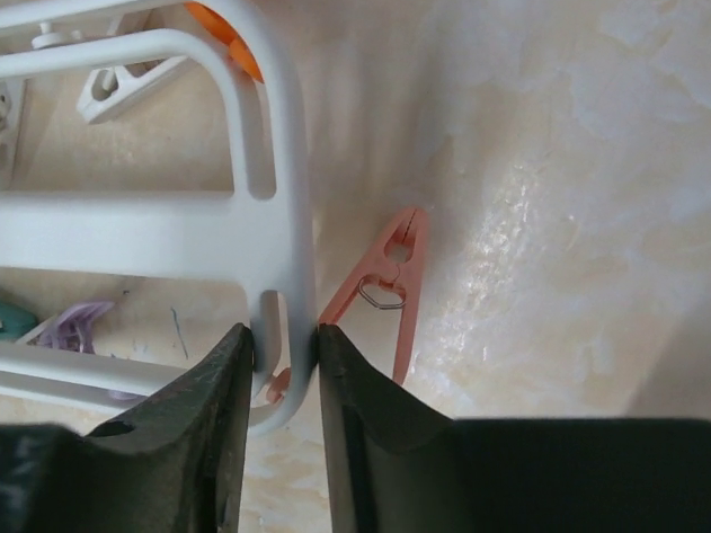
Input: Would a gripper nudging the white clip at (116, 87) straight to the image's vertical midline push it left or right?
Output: Right.
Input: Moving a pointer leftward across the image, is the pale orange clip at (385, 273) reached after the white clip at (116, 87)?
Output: No.
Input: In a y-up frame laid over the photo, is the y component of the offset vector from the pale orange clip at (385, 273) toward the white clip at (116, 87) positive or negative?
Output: Positive.
